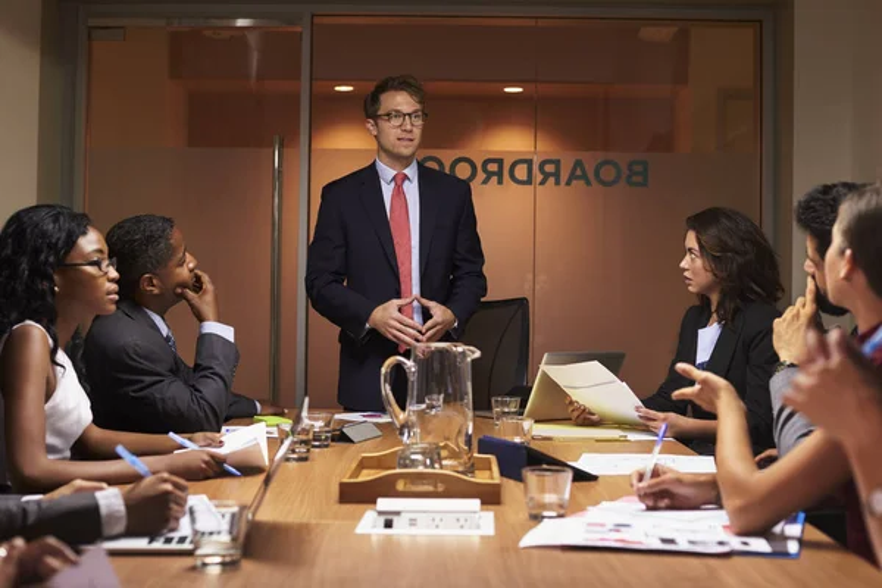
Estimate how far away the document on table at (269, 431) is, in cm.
291.6
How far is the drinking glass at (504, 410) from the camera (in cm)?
287.5
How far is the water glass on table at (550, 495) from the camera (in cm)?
182.5
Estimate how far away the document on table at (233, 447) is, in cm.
226.2
